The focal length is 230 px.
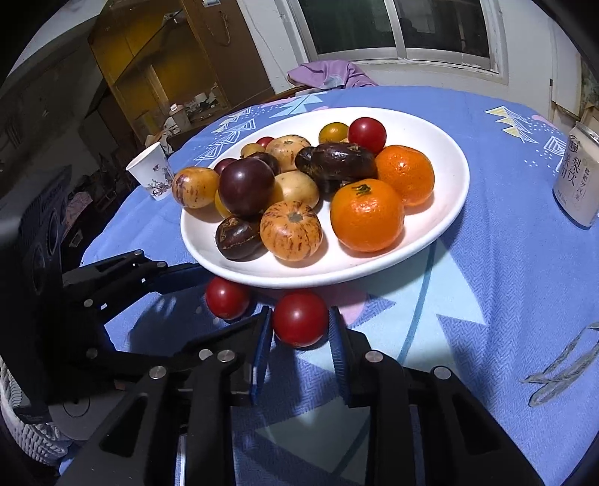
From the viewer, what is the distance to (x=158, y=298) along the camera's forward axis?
7.24 inches

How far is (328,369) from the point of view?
0.113 m

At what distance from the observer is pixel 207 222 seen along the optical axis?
0.647ft

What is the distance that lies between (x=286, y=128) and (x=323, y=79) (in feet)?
2.752

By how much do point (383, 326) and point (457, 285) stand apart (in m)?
0.054

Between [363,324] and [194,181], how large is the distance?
0.163 meters

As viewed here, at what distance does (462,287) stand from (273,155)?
19.2 cm

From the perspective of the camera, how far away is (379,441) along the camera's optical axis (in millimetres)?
42

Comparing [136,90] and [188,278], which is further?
[136,90]

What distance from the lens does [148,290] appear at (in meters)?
0.131

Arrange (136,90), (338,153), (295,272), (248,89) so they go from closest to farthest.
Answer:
(338,153) → (295,272) → (248,89) → (136,90)

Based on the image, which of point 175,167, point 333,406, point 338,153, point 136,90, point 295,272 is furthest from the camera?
point 136,90

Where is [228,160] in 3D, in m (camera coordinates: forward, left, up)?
(0.205, 0.071, 0.093)

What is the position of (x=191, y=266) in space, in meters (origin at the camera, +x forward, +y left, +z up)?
(0.153, 0.078, -0.008)

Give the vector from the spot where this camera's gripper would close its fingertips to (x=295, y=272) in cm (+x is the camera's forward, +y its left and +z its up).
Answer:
(1.3, 0.5, 2.6)

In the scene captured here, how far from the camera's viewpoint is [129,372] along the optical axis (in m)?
0.070

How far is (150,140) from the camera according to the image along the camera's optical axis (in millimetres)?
1270

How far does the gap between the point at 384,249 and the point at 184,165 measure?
424 mm

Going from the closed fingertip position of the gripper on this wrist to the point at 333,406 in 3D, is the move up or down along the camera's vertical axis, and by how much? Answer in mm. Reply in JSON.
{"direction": "down", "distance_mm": 41}

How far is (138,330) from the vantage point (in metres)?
0.166

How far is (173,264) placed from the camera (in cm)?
20.6

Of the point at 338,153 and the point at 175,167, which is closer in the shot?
the point at 338,153

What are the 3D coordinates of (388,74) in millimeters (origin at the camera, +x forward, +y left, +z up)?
(858, -451, 936)

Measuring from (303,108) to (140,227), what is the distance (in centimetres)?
36.2

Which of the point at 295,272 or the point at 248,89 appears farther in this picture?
the point at 248,89

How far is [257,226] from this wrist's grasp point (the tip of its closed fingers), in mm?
67

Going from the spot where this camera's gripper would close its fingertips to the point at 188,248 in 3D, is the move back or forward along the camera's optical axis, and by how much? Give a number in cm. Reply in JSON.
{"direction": "forward", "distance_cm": 2.1}
